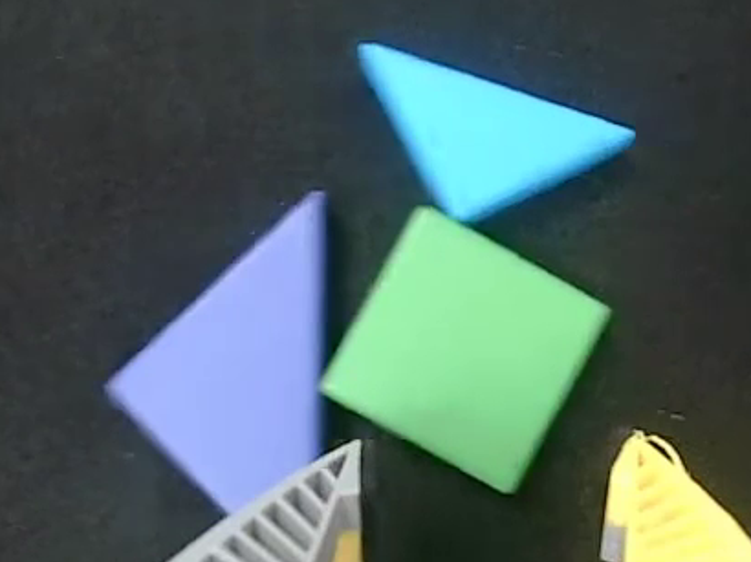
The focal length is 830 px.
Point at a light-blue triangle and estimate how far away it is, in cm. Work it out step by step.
Position in the image: (486, 132)
Edges: (454, 216), (499, 83)
Size in the image = √((499 - 454)² + (216 - 83)²) = 140 px
Actual size ≈ 2.3 cm
Distance = focal length · actual size / size in the image = 830 · 2.3 / 140 = 13.6 cm
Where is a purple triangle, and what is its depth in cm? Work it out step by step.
Position in the image: (239, 372)
Edges: (209, 288), (322, 408)
Size in the image = √((322 - 209)² + (408 - 288)²) = 165 px
Actual size ≈ 2.6 cm
Distance = focal length · actual size / size in the image = 830 · 2.6 / 165 = 13.1 cm
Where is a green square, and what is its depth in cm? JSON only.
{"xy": [466, 346], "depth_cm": 13.2}
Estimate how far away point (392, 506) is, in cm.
13.9
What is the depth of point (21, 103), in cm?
14.4
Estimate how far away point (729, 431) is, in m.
0.141
